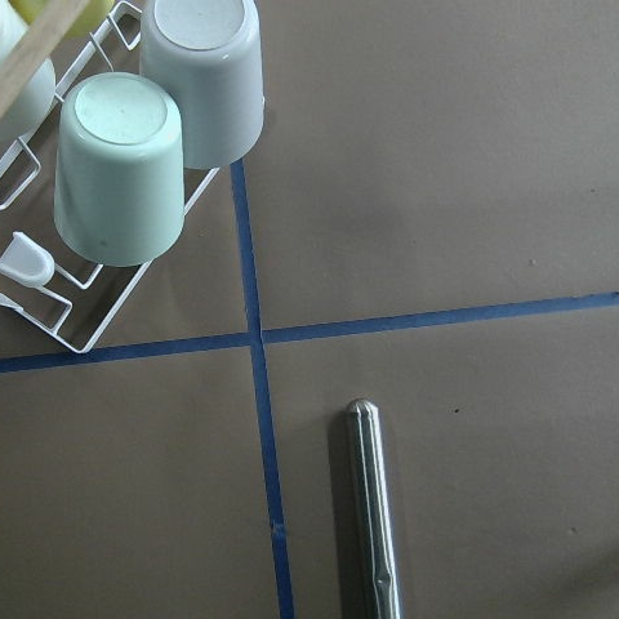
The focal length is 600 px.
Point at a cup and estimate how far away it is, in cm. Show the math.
Location: (119, 173)
Endpoints: (119, 72), (119, 266)
Span in pixels = 266 − 72 = 194 px
True span ≈ 10.0 cm
Distance = focal length × true span / span in pixels = 600 × 10.0 / 194 = 30.9 cm
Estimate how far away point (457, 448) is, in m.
0.421
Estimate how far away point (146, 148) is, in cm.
27.9
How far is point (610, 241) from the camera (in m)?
0.435
